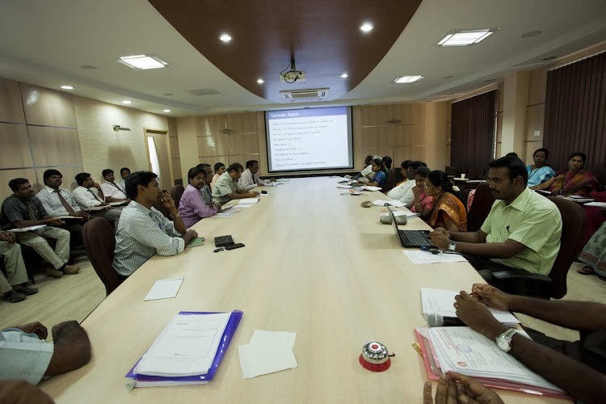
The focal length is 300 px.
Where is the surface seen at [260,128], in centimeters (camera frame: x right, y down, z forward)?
(-133, -229, 954)

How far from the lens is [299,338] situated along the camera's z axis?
1.08 metres

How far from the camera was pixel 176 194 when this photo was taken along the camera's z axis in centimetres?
432

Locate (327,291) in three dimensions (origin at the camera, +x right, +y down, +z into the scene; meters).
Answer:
(0.12, 0.42, 1.44)

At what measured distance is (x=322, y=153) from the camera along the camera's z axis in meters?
9.38

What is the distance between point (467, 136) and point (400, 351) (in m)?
8.54

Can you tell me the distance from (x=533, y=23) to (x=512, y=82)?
8.75 feet

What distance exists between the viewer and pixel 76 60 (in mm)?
3951

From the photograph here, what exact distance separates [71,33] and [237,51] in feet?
5.79

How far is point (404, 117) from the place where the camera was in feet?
30.7

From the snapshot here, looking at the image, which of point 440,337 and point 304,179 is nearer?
point 440,337

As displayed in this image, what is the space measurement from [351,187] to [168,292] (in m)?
4.07

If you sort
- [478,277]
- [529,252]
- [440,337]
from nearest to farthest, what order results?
1. [440,337]
2. [478,277]
3. [529,252]

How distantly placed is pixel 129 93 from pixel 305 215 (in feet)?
16.4

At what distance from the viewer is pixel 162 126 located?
8898 millimetres

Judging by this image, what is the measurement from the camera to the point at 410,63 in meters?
5.04

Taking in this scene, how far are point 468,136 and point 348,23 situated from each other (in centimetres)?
626

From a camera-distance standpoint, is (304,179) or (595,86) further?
(304,179)

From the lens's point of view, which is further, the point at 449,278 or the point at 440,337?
the point at 449,278

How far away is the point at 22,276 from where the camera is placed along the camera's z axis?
3373 millimetres

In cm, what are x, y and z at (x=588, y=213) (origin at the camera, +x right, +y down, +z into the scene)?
(342, 14, 365)

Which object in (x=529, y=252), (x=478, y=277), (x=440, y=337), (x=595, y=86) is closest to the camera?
(x=440, y=337)

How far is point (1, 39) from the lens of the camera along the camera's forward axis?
3.16 metres
